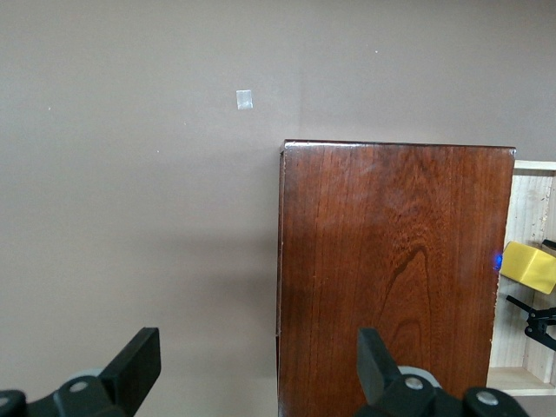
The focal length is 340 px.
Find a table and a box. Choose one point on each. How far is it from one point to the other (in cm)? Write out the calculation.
Table: pixel (139, 218), depth: about 57.3 cm
Box: pixel (391, 278), depth: about 38.5 cm
Gap across the image: about 37.3 cm
Depth gap = 57.3 - 38.5 = 18.8 cm
Distance = sqrt(gap across the image^2 + depth gap^2) = sqrt(37.3^2 + 18.8^2) = 41.8 cm
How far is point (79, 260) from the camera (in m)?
0.579
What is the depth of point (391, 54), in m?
0.551
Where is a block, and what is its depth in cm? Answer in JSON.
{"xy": [528, 265], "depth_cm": 43.7}
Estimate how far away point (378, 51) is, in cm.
54.9
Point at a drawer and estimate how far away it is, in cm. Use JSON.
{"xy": [528, 208], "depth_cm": 47.7}
